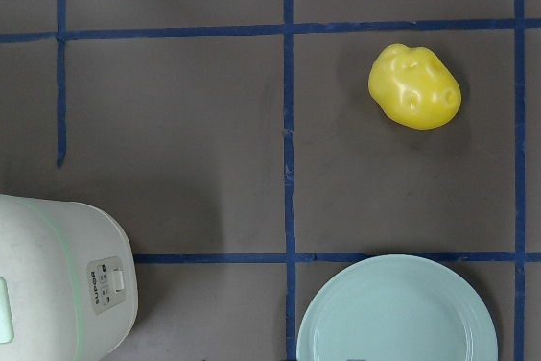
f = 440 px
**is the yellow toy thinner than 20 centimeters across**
Yes.

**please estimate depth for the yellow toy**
41.9 centimeters.

